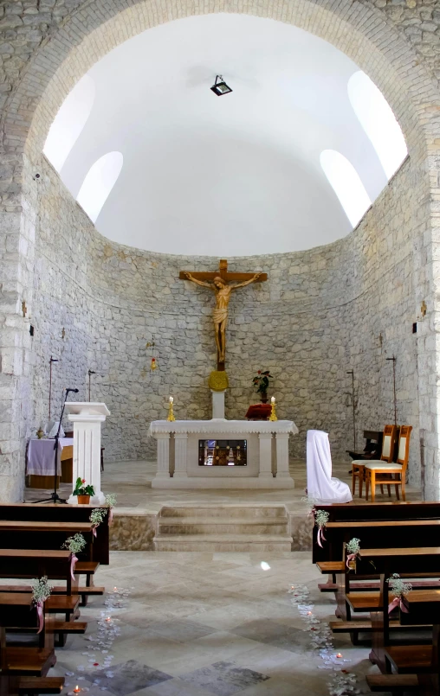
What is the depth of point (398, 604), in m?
2.941
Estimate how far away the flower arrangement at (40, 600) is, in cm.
292.2
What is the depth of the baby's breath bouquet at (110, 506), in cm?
533.4
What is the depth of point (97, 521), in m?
4.660
